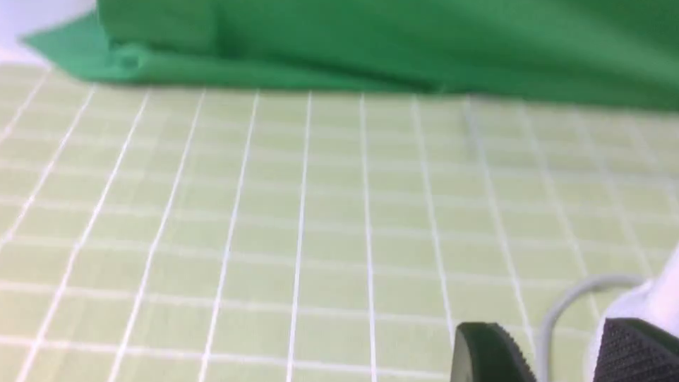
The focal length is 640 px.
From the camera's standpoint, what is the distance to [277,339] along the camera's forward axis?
1.211 feet

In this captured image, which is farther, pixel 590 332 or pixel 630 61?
pixel 630 61

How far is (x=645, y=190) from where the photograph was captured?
515 millimetres

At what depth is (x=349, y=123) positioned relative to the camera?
21.69 inches

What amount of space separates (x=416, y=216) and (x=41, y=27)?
43.3cm

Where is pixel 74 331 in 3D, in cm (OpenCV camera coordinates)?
(-15.1, 8.0, 35.7)

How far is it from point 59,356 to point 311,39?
1.140ft

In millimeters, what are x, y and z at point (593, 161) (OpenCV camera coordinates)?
(209, -24, 539)

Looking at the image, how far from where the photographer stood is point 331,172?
1.628 ft

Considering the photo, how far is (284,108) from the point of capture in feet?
1.84

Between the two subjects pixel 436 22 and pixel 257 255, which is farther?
pixel 436 22

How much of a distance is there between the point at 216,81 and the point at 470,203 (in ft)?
0.83

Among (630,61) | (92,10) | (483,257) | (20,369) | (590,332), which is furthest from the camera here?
(92,10)

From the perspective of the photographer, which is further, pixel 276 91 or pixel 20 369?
pixel 276 91

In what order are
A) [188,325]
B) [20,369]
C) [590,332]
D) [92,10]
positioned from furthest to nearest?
[92,10] → [590,332] → [188,325] → [20,369]

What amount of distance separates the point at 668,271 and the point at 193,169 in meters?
0.32

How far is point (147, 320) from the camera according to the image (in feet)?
1.21

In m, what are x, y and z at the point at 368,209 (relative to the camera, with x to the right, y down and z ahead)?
(0.021, 0.013, 0.467)

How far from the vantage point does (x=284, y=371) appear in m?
0.35

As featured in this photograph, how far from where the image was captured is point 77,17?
654 millimetres

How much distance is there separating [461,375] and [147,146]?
431mm

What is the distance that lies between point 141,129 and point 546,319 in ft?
1.11

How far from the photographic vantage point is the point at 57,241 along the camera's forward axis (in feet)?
1.34
